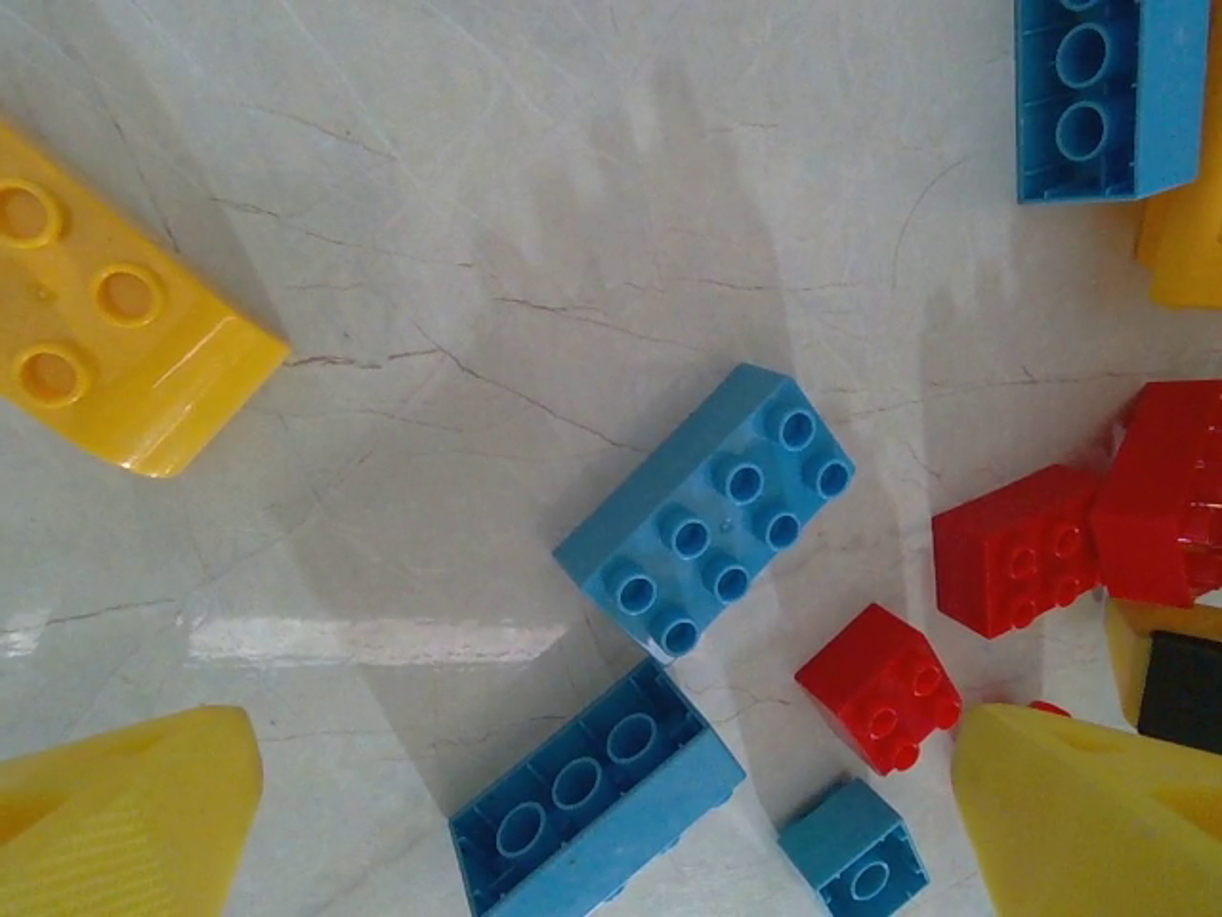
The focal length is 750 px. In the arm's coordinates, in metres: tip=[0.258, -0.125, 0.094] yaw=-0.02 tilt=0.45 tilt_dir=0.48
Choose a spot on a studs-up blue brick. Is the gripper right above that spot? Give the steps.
Studs-up blue brick: at (707, 505)
Where the gripper would land: (464, 544)
Gap right in the picture ≈ 0.048 m
Gap up in the picture ≈ 0.009 m
Picture right, in the arm's axes = (cos(yaw), sin(yaw)) = (cos(-0.02), sin(-0.02)) = (1.000, -0.020)
Picture up, in the arm's axes = (-sin(yaw), cos(yaw)) = (0.020, 1.000)
Move = gap right · picture right + gap up · picture up = 0.048 · (1.000, -0.020) + 0.009 · (0.020, 1.000) = (0.048, 0.008) m
Goal = tip + move = (0.258, -0.125) + (0.048, 0.008) = (0.306, -0.117) m
Distance to move = √(0.048² + 0.008²) = 0.049 m
Lined up (within 0.02 m)? 0.049 ≥ 0.02, so no
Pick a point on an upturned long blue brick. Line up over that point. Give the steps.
Upturned long blue brick: at (596, 812)
Where the gripper would land: (464, 544)
Gap right in the picture ≈ 0.022 m
Gap up in the picture ≈ -0.060 m
Picture right, in the arm's axes = (cos(yaw), sin(yaw)) = (cos(-0.02), sin(-0.02)) = (1.000, -0.020)
Picture up, in the arm's axes = (-sin(yaw), cos(yaw)) = (0.020, 1.000)
Move = gap right · picture right + gap up · picture up = 0.022 · (1.000, -0.020) + (-0.060) · (0.020, 1.000) = (0.021, -0.060) m
Goal = tip + move = (0.258, -0.125) + (0.021, -0.060) = (0.279, -0.185) m
Distance to move = √(0.021² + (-0.060)²) = 0.064 m
Already lined up (within 0.02 m)? 0.064 ≥ 0.02, so no
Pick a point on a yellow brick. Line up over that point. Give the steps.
Yellow brick: at (115, 325)
Where the gripper would land: (464, 544)
Gap right in the picture ≈ -0.055 m
Gap up in the picture ≈ 0.050 m
Picture right, in the arm's axes = (cos(yaw), sin(yaw)) = (cos(-0.02), sin(-0.02)) = (1.000, -0.020)
Picture up, in the arm's axes = (-sin(yaw), cos(yaw)) = (0.020, 1.000)
Move = gap right · picture right + gap up · picture up = -0.055 · (1.000, -0.020) + 0.050 · (0.020, 1.000) = (-0.054, 0.051) m
Goal = tip + move = (0.258, -0.125) + (-0.054, 0.051) = (0.204, -0.074) m
Distance to move = √((-0.054)² + 0.051²) = 0.074 m
Already lined up (within 0.02 m)? 0.074 ≥ 0.02, so no
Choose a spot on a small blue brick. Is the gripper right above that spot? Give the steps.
Small blue brick: at (854, 862)
Where the gripper would land: (464, 544)
Gap right in the picture ≈ 0.101 m
Gap up in the picture ≈ -0.104 m
Picture right, in the arm's axes = (cos(yaw), sin(yaw)) = (cos(-0.02), sin(-0.02)) = (1.000, -0.020)
Picture up, in the arm's axes = (-sin(yaw), cos(yaw)) = (0.020, 1.000)
Move = gap right · picture right + gap up · picture up = 0.101 · (1.000, -0.020) + (-0.104) · (0.020, 1.000) = (0.099, -0.106) m
Goal = tip + move = (0.258, -0.125) + (0.099, -0.106) = (0.357, -0.231) m
Distance to move = √(0.099² + (-0.106)²) = 0.145 m
Lined up (within 0.02 m)? 0.145 ≥ 0.02, so no
